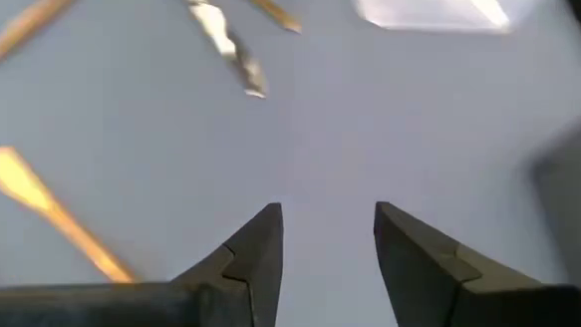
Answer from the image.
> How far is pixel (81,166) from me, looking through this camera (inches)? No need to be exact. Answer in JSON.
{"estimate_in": 9}
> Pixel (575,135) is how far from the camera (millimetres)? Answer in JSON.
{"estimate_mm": 229}
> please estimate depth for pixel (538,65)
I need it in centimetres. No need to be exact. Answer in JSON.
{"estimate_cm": 34}
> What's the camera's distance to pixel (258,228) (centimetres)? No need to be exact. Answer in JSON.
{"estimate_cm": 8}
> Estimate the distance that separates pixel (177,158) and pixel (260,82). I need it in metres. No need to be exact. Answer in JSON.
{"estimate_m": 0.10}
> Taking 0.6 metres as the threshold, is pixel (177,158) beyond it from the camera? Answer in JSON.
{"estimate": false}
